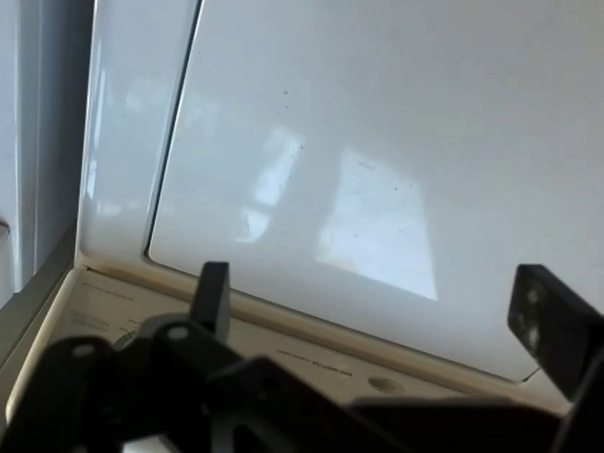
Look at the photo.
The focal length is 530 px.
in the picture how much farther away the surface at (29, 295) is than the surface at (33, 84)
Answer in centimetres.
35.8
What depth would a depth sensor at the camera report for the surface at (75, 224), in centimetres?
72.4
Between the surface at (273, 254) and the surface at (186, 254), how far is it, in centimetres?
10.7
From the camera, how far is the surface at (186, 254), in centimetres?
62.4
